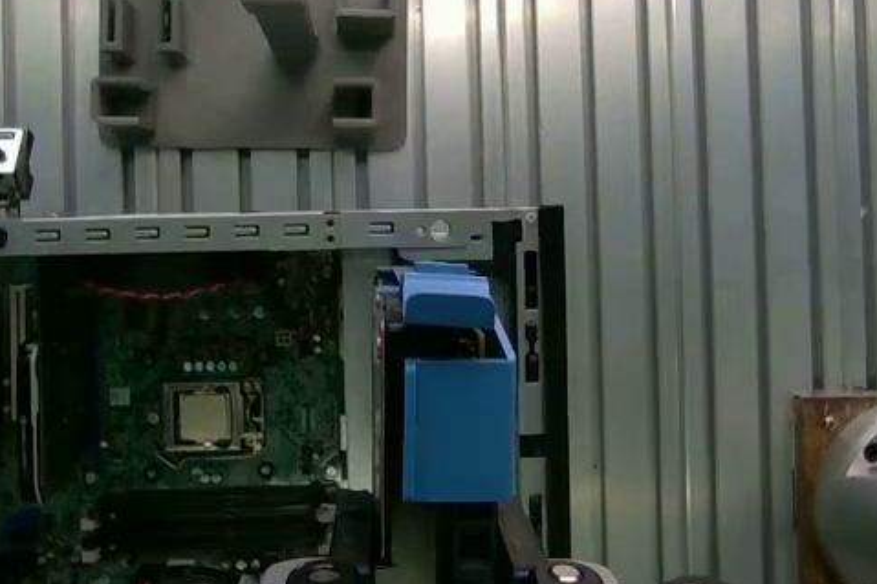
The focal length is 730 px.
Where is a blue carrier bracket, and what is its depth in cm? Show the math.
Location: (458, 394)
Opposite edges: (406, 384), (518, 382)
Size in the image = √((518 − 406)² + (384 − 382)²) = 112 px
Physical size ≈ 1.9 cm
Depth = focal length × physical size ÷ size in the image = 730 × 1.9 ÷ 112 = 12.4 cm
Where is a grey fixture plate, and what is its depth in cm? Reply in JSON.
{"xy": [255, 4], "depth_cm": 35.6}
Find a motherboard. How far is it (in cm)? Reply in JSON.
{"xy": [158, 421], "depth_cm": 46.8}
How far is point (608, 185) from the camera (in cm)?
50.3
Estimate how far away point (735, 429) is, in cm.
50.5
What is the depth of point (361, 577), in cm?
11.3
